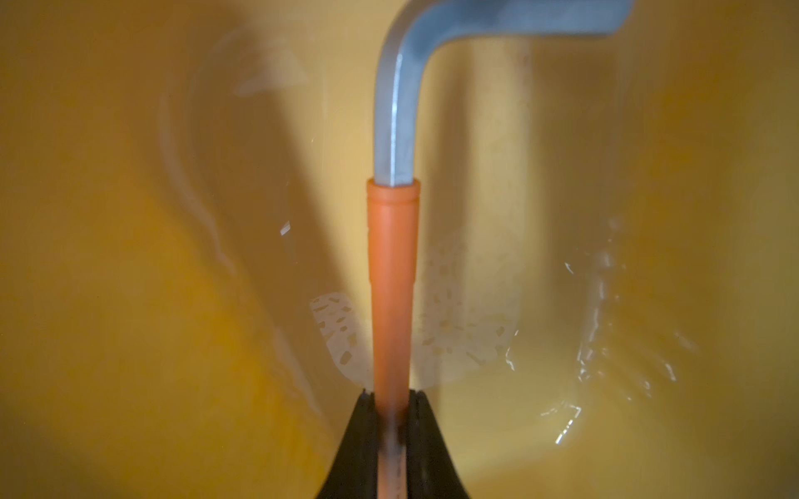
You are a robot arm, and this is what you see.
With depth held fixed, what translation aligns the gripper with the orange-sleeved hex key at (391,258)? [inches] Just the number. Count left and up as positive.

[+0.0, +2.3]

